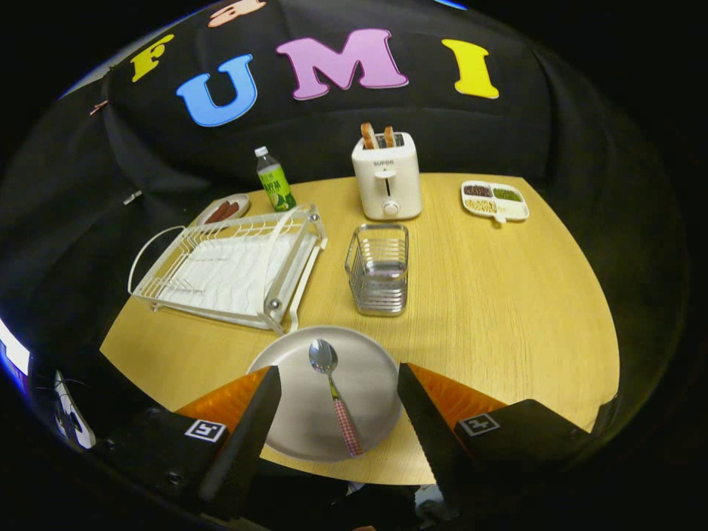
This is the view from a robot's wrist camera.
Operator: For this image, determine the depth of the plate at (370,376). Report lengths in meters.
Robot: Close to 0.248 m.
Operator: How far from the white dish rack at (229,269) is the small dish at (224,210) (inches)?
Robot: About 13.0 in.
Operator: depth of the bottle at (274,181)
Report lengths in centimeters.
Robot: Depth: 49.5 cm.
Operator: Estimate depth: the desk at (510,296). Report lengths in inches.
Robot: Estimated at 11.5 in.
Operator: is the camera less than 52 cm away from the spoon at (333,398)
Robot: yes
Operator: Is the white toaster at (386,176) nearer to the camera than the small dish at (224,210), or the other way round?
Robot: The white toaster sits closer.
